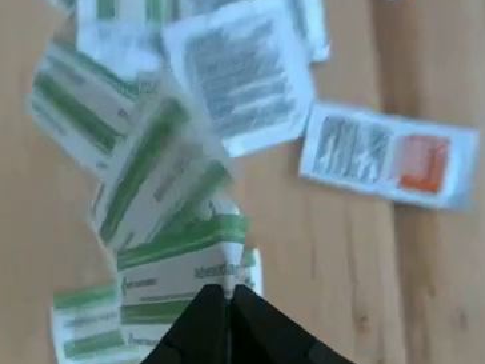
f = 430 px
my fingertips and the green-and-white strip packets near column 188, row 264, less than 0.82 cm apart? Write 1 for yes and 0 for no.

0

